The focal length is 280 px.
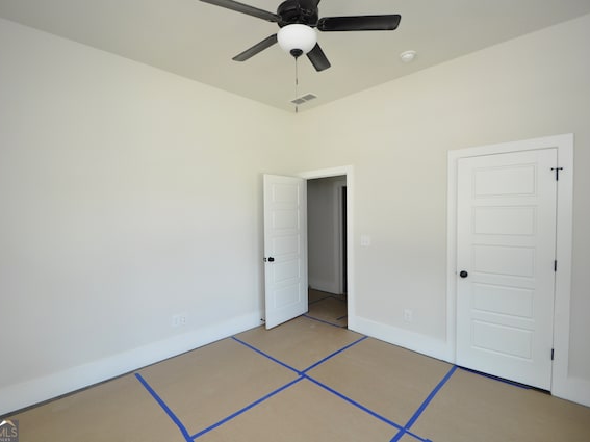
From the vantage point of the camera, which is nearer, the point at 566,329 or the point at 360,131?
the point at 566,329

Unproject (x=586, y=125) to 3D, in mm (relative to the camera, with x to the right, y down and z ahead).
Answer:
(2374, -782, 2351)

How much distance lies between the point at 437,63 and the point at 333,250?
356cm

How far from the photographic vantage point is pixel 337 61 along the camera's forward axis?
291 centimetres

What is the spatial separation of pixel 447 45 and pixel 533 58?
0.72 metres

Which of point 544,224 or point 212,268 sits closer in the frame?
point 544,224

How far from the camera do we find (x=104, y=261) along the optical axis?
264 centimetres

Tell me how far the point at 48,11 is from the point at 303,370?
3.80 meters

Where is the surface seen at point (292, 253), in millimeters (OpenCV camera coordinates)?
(-40, 491, 4212)

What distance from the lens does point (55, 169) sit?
2390 mm

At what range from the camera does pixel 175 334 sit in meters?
3.12

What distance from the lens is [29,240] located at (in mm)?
2270

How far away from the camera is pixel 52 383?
2.34 m

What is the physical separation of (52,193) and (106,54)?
1.45 m

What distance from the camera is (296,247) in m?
4.27

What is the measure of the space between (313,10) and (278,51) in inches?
43.7

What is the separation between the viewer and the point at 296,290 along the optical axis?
14.0 ft

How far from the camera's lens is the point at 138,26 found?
230 cm

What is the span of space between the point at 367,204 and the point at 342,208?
195 cm

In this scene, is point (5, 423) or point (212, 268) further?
point (212, 268)

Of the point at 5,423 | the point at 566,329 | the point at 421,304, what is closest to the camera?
the point at 5,423

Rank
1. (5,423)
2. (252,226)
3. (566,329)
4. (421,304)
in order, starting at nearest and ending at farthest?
(5,423) < (566,329) < (421,304) < (252,226)

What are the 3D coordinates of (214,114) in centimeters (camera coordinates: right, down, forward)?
(-102, -135, 348)
